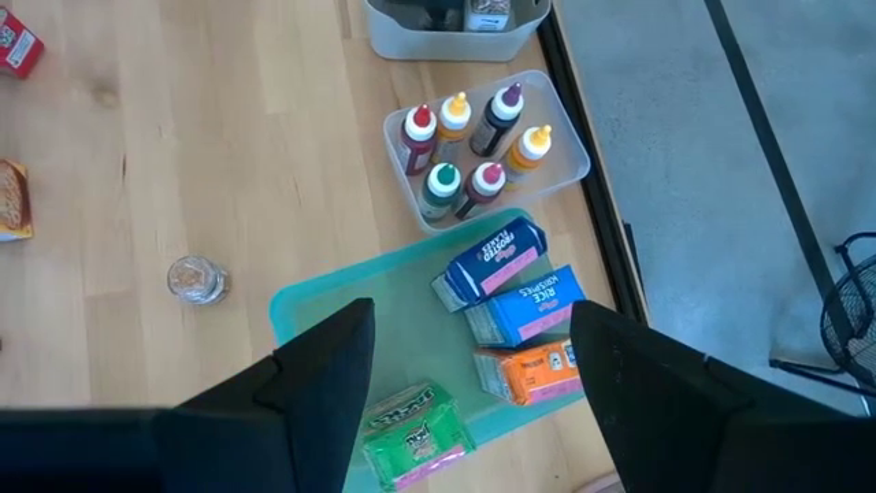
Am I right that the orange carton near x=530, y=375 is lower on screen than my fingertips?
yes
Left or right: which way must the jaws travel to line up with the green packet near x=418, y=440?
left
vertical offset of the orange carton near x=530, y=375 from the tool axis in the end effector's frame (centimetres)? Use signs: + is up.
-15.5
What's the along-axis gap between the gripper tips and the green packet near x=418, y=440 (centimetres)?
14.8
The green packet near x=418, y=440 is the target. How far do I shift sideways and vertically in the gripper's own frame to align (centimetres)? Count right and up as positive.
(-2.3, -18.3)
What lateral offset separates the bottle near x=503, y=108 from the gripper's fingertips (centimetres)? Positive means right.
5.2
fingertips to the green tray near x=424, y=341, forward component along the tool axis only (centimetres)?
29.2
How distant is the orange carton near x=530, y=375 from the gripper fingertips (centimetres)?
24.6
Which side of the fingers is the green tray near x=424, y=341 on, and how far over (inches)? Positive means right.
-0.9
